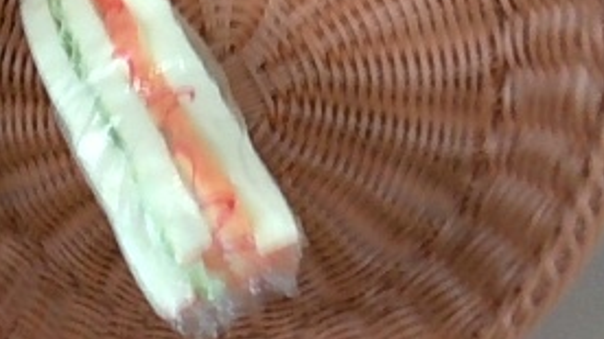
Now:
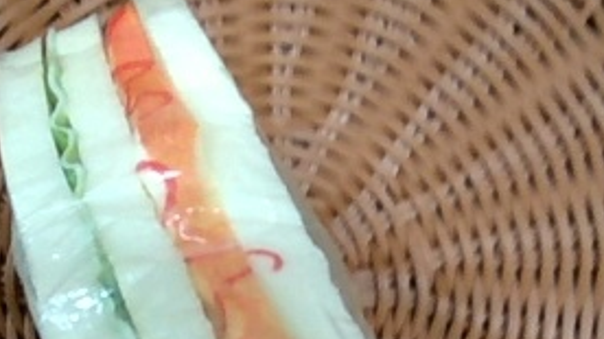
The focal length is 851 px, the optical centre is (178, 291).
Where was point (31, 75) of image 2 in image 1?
[42, 8]
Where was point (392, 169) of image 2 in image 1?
out of view
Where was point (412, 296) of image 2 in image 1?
[314, 73]
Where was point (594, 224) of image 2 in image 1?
out of view
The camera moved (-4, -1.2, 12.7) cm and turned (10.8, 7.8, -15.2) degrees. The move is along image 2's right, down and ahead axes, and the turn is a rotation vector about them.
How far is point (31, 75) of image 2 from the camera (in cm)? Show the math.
In image 1: (42, 8)
Lens distortion: small
Corrected for the turn = (42, 8) rotated by (-10.8, -7.8, 15.2) degrees = (-12, 131)
Disparity in y = 131 - 75 = 56 px
Pixels from centre = 131 - 291 = -160 px
Depth = (focal length * move down - pixels from centre * move ahead) / disparity = (851 * (-1.2) - (-160) * 12.7) / 56 = (-1021.2 - (-2032)) / 56 = 1010.8 / 56 = 18.1 cm
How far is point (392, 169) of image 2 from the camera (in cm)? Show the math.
In image 1: out of view, so can't triangulate
Depth ≈ 21.6 cm
